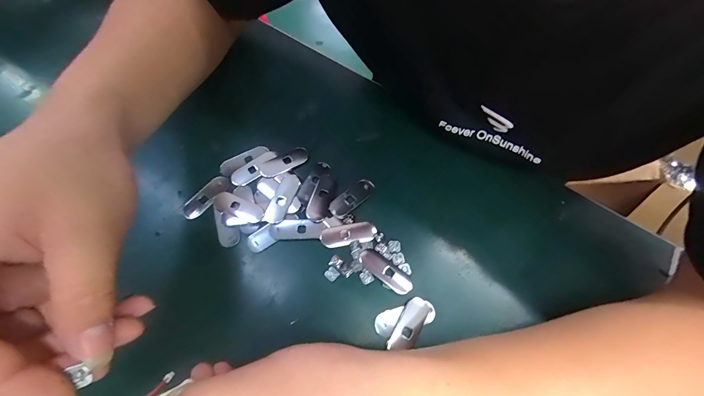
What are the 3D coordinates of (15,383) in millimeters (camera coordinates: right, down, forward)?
(-134, 74, 123)

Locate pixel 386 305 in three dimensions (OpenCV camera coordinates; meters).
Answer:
(0.029, 0.090, 0.260)

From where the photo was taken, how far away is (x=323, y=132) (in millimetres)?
334

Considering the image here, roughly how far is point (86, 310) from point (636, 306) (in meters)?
0.33

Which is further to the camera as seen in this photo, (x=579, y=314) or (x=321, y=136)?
(x=321, y=136)

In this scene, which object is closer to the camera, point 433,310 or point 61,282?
point 61,282

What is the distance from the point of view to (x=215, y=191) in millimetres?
296

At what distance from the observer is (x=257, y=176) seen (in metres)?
0.31

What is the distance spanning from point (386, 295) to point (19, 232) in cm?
22.6

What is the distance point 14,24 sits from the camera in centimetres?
38.9

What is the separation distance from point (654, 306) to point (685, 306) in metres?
0.01

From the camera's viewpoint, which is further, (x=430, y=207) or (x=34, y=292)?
(x=430, y=207)

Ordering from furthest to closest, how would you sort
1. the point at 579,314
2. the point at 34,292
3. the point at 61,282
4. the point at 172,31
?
the point at 172,31
the point at 579,314
the point at 34,292
the point at 61,282

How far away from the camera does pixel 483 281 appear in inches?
10.66

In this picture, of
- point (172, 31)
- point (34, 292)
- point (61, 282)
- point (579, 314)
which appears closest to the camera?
point (61, 282)

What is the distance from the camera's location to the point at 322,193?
11.70 inches

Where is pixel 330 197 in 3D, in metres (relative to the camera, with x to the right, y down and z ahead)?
(-0.020, 0.000, 0.298)

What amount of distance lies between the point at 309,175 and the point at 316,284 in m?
0.11

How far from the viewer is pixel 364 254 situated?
0.28 m

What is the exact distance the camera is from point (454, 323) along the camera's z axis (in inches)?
10.04

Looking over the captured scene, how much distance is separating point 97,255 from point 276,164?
17.7cm

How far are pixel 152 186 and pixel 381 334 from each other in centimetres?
25.0

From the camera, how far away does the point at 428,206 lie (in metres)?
0.30
